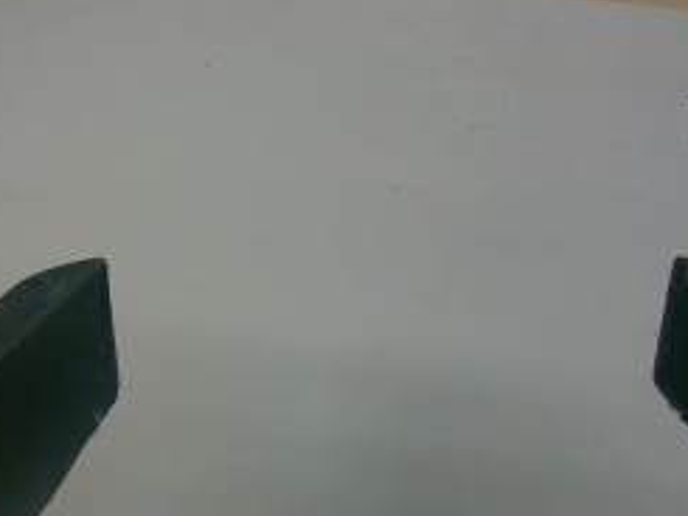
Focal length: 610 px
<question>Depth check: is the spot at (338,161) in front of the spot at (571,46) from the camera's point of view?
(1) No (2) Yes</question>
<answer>2</answer>
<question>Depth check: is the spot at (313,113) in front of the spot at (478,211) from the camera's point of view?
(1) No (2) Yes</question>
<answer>1</answer>
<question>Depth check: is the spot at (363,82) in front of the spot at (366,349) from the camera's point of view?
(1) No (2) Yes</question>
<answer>1</answer>
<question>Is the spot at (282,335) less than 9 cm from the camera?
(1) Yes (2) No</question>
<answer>2</answer>
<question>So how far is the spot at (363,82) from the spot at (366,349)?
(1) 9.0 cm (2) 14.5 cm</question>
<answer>2</answer>
